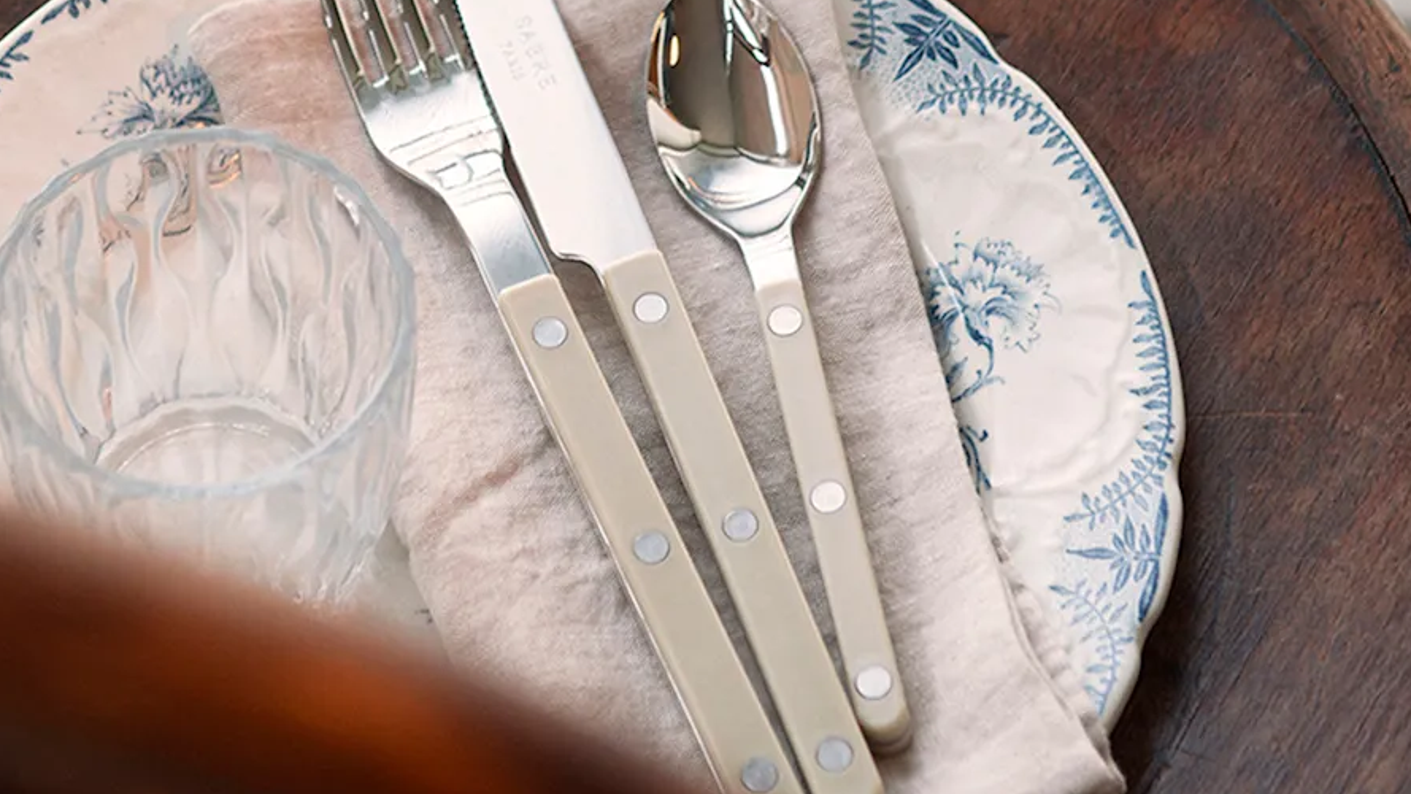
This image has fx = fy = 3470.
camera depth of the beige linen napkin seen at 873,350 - 25.7 in.
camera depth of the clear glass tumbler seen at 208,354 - 26.2 in.
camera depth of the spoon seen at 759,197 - 26.4 in.
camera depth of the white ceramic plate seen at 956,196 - 26.7 in.
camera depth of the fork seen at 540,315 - 25.3 in.
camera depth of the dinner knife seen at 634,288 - 25.6 in.
